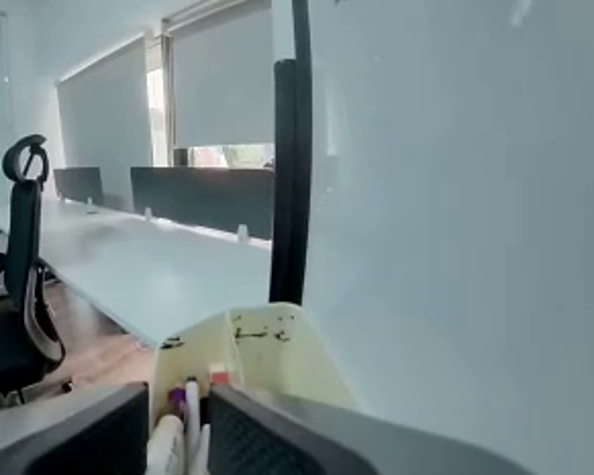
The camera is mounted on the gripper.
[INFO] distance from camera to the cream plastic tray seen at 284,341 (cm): 23
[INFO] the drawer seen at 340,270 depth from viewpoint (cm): can't see any drawer
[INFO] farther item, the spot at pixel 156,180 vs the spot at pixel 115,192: spot at pixel 115,192
